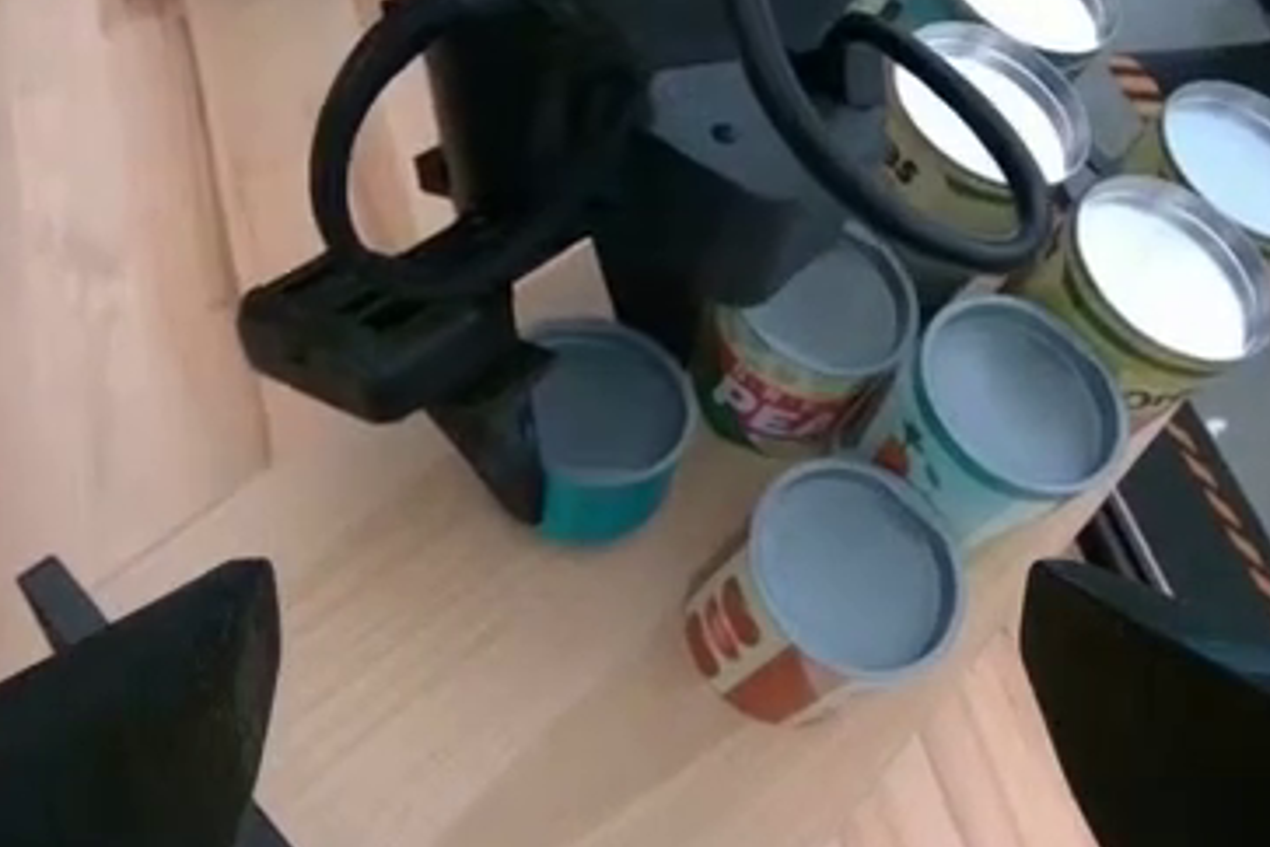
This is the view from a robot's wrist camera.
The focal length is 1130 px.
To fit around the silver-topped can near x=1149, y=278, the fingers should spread 6.3 cm.
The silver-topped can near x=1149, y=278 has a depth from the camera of 33.6 cm.
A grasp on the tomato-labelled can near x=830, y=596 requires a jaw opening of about 8.1 cm.
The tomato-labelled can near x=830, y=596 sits 31.1 cm from the camera.
